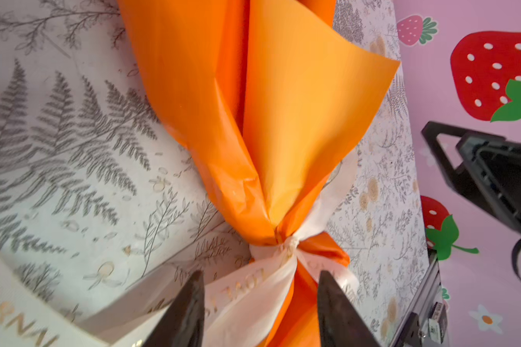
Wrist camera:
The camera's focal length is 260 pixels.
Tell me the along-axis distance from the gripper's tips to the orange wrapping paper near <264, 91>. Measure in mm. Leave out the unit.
112

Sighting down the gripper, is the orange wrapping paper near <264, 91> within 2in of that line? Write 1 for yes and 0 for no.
1

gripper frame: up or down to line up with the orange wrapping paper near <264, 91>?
up

